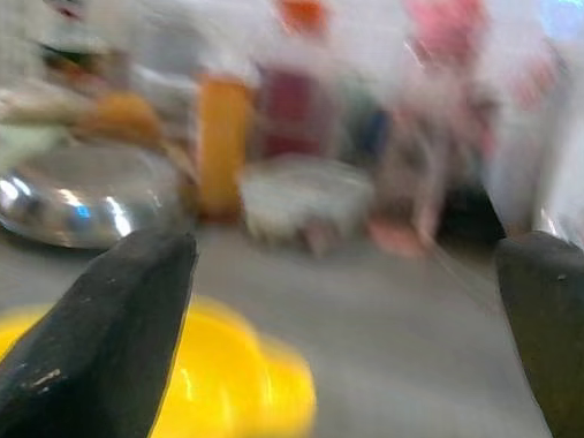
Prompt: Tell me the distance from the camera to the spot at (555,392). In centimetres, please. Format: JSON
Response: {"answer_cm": 7.3}

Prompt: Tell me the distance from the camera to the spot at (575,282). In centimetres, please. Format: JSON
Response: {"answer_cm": 7.0}

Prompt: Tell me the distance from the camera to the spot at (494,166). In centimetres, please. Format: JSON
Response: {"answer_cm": 49.9}

